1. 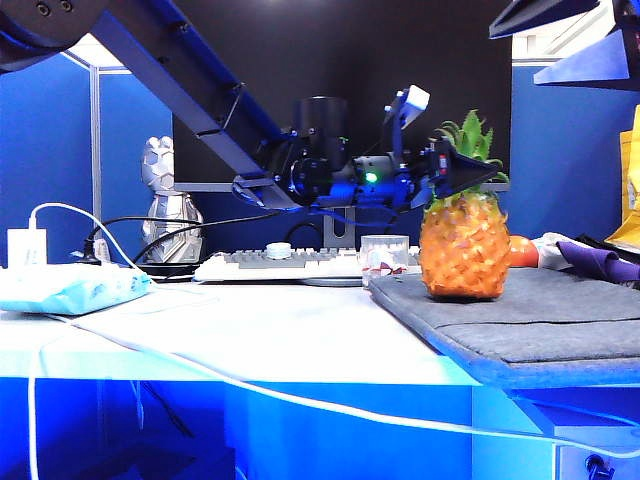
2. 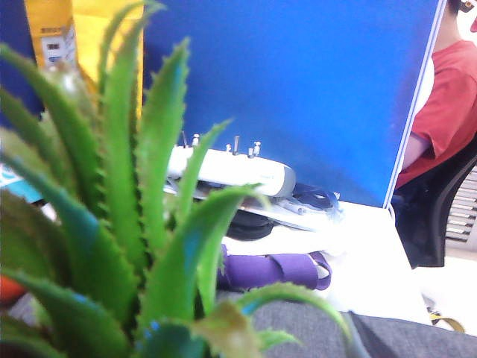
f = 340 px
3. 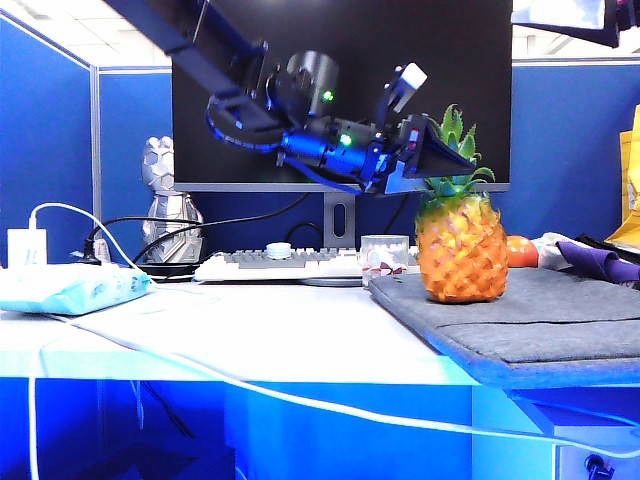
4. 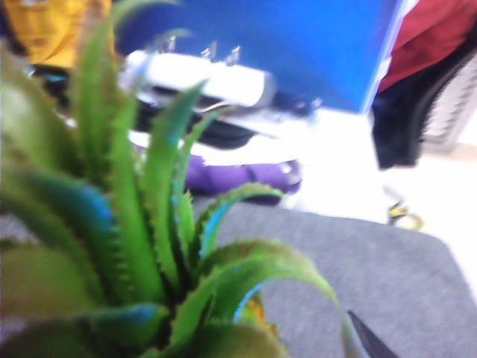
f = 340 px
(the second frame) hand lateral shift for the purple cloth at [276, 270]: 38 millimeters to the right
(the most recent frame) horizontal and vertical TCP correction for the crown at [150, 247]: 13 millimeters to the left, 26 millimeters up
